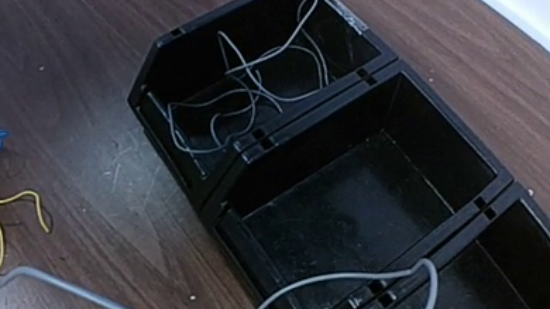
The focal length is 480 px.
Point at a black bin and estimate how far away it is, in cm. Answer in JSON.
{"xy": [200, 107], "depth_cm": 41.7}
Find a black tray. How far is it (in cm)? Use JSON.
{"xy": [377, 175], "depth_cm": 36.7}
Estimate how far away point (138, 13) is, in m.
0.49
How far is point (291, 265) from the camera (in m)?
0.34
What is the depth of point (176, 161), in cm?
35.8
